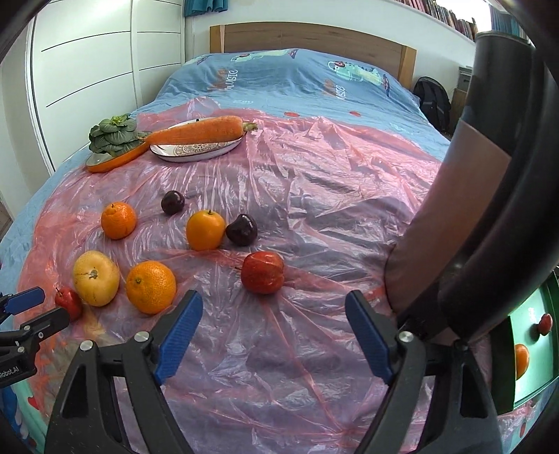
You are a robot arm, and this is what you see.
Which of these is closer to the viewer: the spot at (275, 174) or the red apple seen at (262, 272)? -> The red apple seen at (262, 272)
Which of these is closer to the viewer: the spot at (304, 64) or the spot at (234, 304)? -> The spot at (234, 304)
Which of these is closer to the viewer: the spot at (113, 218) or the spot at (175, 360)? -> The spot at (175, 360)
Which of these is closer to the viewer: the spot at (113, 102) or the spot at (423, 247)? -> The spot at (423, 247)
Give an estimate of the distance between the spot at (423, 247) and the spot at (113, 218). (Unit: cm) -> 29.8 centimetres
